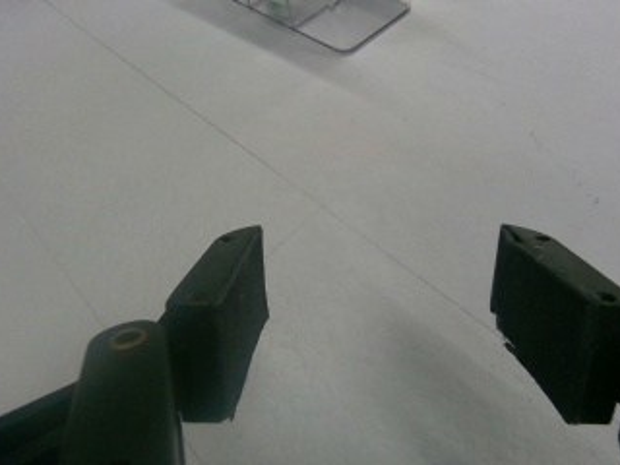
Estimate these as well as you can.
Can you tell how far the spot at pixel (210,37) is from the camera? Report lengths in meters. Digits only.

0.258

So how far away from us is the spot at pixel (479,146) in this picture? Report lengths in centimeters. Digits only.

17.9

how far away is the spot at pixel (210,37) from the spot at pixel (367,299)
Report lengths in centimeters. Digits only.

19.6

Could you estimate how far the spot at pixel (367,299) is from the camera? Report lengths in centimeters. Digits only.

15.0

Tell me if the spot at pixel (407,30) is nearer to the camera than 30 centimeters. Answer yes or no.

Yes.

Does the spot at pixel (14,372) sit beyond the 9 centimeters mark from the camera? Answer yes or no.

Yes.

